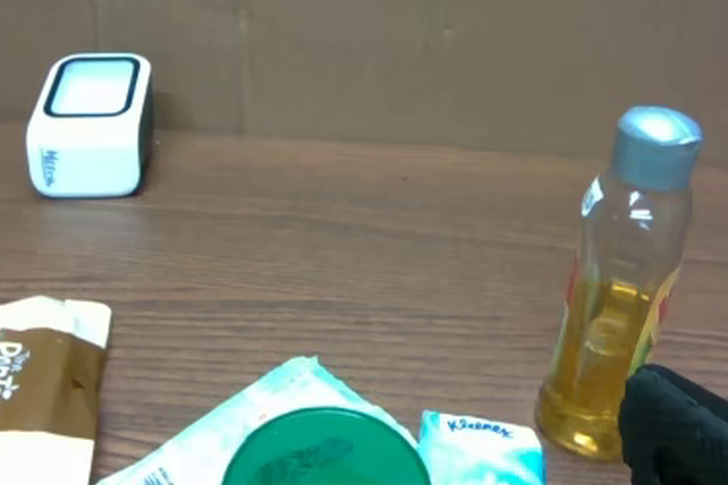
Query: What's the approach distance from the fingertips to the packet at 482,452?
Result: About 5 inches along the axis.
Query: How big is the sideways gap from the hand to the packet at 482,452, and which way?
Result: Just about 3 inches right.
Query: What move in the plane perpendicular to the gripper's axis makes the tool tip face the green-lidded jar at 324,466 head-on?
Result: Needs 0 inches right and 4 inches down to point at the green-lidded jar at 324,466.
